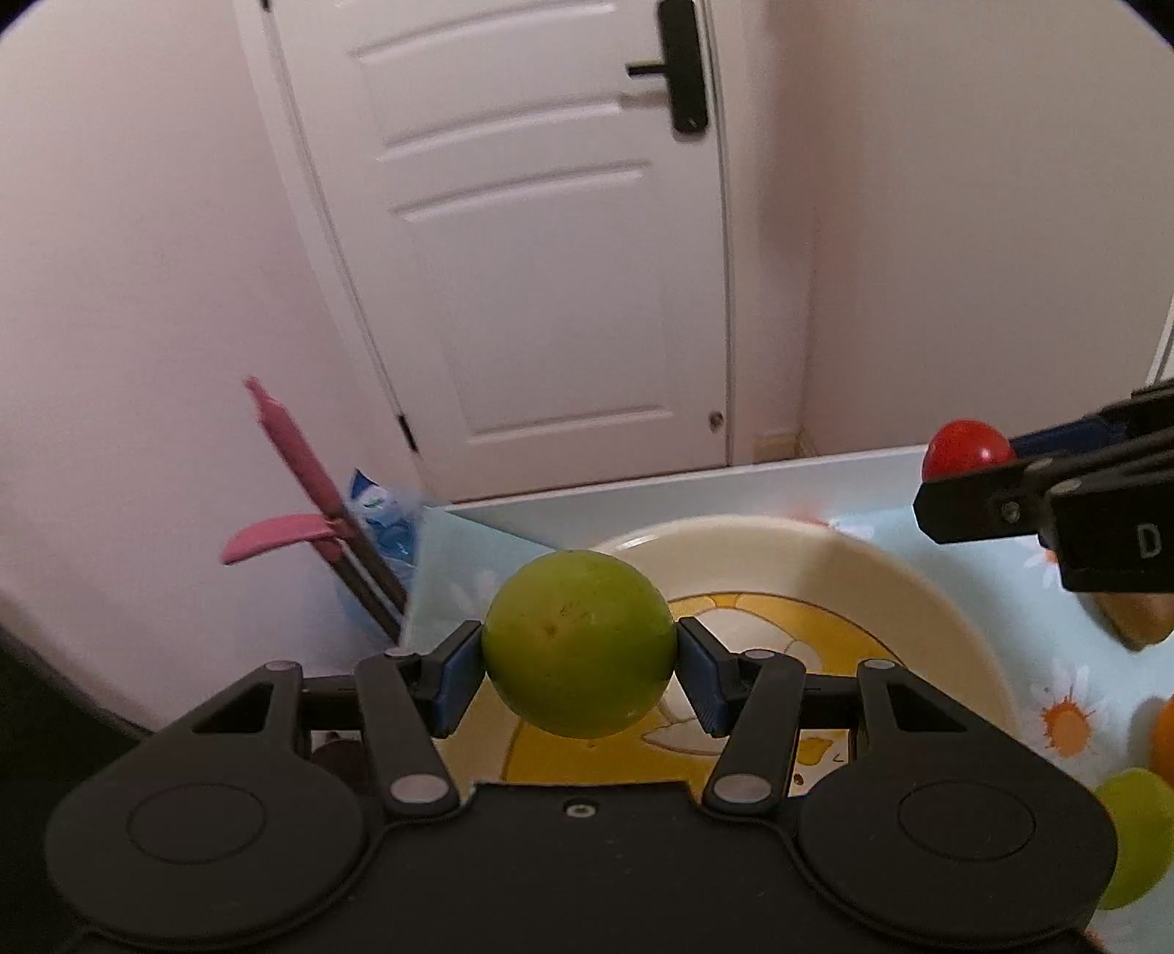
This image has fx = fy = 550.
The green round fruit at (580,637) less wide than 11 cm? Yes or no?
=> yes
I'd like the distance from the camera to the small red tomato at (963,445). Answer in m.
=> 0.125 m
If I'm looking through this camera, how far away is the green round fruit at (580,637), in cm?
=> 12.2 cm
